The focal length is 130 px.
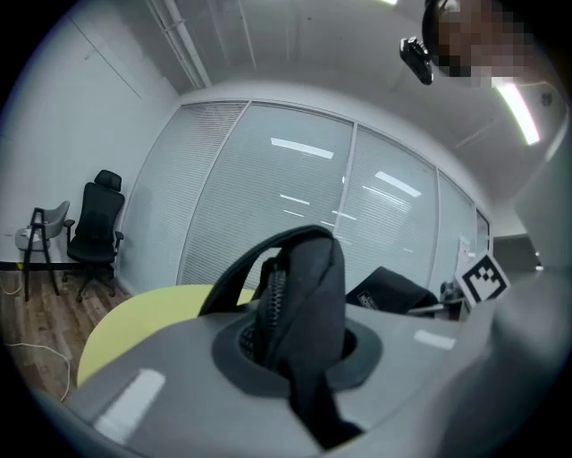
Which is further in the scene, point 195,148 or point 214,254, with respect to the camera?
point 195,148

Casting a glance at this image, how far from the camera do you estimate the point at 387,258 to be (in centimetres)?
91.7

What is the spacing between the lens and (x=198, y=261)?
3.000ft

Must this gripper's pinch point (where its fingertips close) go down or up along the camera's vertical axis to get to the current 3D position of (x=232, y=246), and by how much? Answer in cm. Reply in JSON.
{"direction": "down", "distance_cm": 7.7}

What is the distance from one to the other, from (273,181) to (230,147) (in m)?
0.541

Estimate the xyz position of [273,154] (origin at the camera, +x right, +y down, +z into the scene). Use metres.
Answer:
(-0.115, -0.613, 1.027)

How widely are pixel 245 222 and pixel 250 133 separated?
0.828 meters

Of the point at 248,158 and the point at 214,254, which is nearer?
the point at 214,254

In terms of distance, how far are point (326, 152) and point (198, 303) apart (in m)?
1.340

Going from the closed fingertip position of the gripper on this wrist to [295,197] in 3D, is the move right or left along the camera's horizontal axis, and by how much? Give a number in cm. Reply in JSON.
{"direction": "right", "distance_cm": 4.8}

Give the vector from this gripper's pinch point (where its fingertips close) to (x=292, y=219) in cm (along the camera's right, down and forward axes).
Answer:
(2.7, -11.7, 84.6)

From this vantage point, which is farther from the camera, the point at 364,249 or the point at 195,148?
the point at 195,148

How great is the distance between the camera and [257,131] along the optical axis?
106.4 centimetres

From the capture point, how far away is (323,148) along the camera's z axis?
1034mm

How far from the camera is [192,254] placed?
921 mm

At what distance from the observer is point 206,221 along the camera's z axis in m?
0.954

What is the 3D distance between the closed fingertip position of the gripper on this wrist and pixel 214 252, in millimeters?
995

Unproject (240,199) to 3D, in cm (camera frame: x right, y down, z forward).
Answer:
(-35.5, -21.6, 97.6)

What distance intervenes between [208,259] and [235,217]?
380 millimetres

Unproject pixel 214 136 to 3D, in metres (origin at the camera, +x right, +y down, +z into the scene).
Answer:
(-0.706, -0.894, 1.064)

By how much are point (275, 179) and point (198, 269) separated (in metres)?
0.918

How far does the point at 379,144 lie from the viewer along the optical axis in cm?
105.2

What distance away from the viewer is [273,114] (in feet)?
3.593

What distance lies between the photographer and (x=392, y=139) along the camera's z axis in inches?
40.99

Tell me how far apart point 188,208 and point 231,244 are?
509 mm
